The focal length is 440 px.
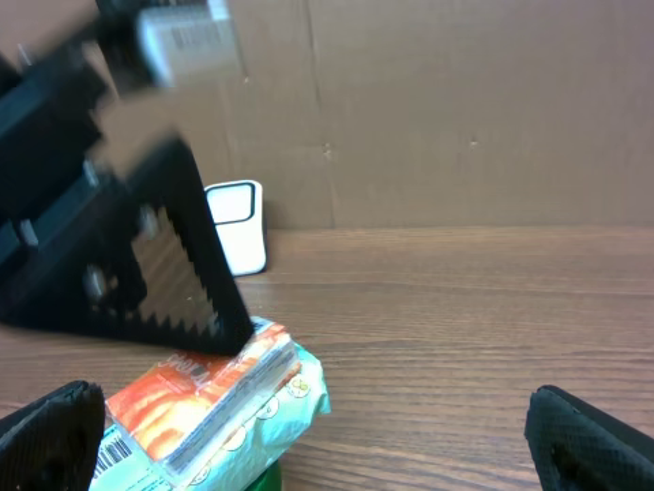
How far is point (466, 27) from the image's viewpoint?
503 mm

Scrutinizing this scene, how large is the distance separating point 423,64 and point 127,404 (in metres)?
0.49

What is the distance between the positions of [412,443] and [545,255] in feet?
1.01

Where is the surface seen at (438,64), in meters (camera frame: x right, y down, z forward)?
(0.132, -0.215, 0.527)

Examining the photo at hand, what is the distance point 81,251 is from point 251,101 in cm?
53.6

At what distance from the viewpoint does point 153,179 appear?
4.87 inches

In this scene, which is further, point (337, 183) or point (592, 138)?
point (337, 183)

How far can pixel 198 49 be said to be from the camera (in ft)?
0.55

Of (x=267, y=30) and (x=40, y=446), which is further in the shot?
(x=267, y=30)

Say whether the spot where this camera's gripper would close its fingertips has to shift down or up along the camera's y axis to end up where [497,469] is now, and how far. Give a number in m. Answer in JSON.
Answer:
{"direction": "down", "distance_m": 0.107}

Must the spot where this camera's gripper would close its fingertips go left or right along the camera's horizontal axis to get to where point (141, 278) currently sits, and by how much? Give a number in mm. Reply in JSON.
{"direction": "left", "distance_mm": 52}

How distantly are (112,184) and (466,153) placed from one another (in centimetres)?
51.3

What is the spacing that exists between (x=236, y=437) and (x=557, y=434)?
13.3 centimetres

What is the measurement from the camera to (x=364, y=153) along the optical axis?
1.958ft

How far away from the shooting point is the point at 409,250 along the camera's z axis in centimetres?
56.3

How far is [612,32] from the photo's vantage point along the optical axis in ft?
1.55

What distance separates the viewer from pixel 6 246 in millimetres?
107

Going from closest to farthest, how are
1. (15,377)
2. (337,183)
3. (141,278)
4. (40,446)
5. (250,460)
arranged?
1. (40,446)
2. (141,278)
3. (250,460)
4. (15,377)
5. (337,183)

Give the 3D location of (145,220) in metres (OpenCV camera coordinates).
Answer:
(-0.052, -0.007, 0.125)

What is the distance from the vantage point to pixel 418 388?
0.35 m

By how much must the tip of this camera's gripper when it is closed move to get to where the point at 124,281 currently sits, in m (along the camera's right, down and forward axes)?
(-0.055, -0.024, 0.028)

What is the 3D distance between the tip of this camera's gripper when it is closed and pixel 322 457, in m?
0.23

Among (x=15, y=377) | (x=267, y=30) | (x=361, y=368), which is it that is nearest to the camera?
(x=361, y=368)

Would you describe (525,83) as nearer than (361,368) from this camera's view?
No

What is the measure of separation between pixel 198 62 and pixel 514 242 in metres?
0.48

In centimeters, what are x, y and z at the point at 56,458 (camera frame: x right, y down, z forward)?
(-4.9, 3.9, 7.9)

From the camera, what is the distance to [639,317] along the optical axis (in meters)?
0.40
